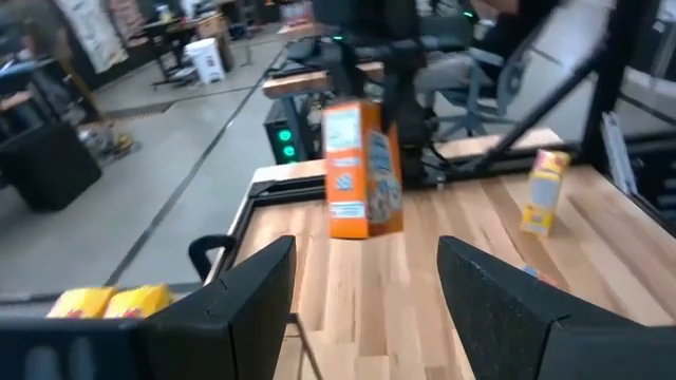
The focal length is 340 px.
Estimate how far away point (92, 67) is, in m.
4.959
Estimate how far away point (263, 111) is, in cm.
417.5
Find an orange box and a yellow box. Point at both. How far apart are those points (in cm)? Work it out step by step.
Orange box: at (360, 149), depth: about 29.6 cm
Yellow box: at (139, 302), depth: about 22.6 cm
Gap in the image plane: about 18.7 cm
Depth gap = 29.6 - 22.6 = 7.0 cm
Distance = sqrt(gap in the image plane^2 + depth gap^2) = sqrt(18.7^2 + 7.0^2) = 20.0 cm
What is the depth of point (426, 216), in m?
0.666
